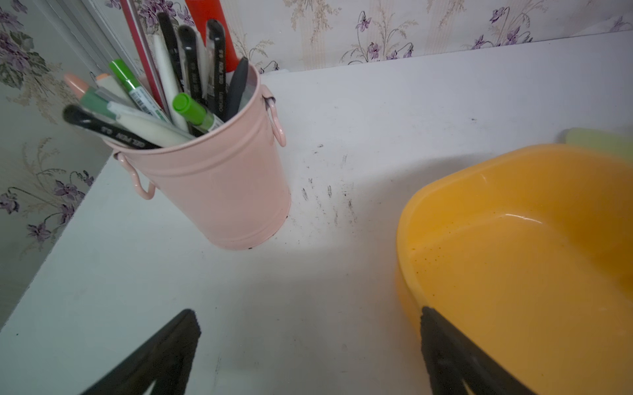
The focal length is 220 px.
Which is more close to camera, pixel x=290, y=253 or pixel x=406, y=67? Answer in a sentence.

Pixel x=290, y=253 is nearer the lens.

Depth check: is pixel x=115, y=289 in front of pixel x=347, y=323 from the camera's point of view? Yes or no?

no

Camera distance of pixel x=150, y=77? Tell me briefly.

Around 14.9 cm.

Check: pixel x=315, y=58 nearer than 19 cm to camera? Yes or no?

no

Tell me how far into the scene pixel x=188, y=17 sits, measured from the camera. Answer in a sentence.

Pixel x=188, y=17 sits about 33.4 cm away.

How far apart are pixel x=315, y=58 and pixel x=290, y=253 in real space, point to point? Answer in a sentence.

They're about 33.2 cm apart.

